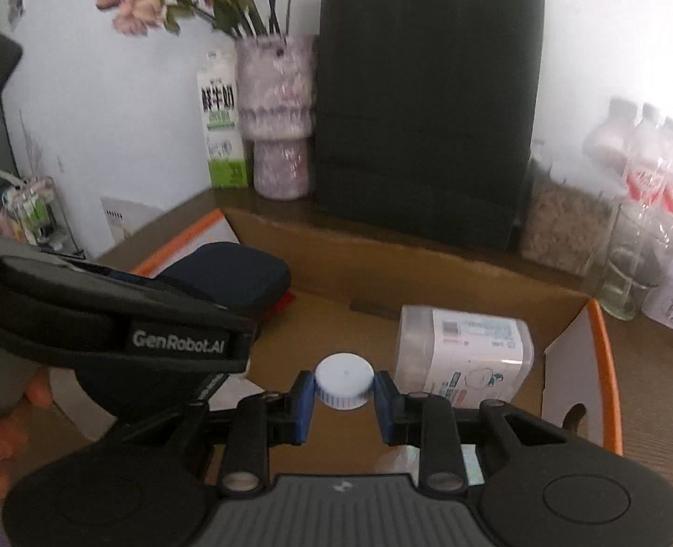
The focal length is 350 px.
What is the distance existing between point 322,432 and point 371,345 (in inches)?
3.31

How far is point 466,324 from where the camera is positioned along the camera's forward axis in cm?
19.4

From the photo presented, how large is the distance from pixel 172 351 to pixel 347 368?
0.077m

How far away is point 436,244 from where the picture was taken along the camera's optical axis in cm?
40.2

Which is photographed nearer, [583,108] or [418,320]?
[418,320]

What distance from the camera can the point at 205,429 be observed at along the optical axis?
3.13 inches

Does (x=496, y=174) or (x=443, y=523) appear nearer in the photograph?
(x=443, y=523)

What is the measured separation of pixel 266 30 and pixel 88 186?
3.598ft

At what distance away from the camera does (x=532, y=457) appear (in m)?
0.055

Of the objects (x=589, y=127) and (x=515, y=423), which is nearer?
(x=515, y=423)

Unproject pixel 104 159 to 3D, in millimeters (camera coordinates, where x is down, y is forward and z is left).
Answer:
(-380, 900, 747)

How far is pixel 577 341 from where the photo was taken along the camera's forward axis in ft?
0.657

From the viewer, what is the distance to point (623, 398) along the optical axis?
0.206 metres

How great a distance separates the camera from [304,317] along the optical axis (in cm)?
29.6

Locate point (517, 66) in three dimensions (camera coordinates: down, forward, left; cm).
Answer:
(-20.1, 25.5, -16.9)

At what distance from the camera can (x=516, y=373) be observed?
0.592 ft

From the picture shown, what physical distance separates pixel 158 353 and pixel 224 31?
1.535 feet
